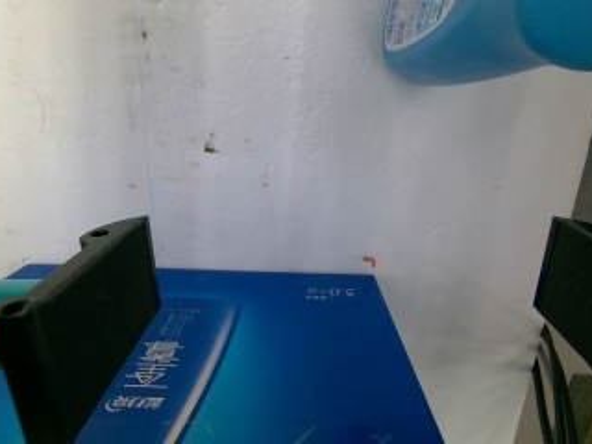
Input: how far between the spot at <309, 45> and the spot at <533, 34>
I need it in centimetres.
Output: 16.3 cm.
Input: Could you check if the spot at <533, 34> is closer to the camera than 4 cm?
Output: No.
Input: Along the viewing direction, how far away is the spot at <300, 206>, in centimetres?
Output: 27.5 cm.
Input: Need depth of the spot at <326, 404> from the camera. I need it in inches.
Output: 6.8 in.
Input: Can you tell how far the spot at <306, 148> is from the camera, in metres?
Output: 0.263 m.
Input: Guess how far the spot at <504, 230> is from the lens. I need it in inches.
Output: 11.2 in.
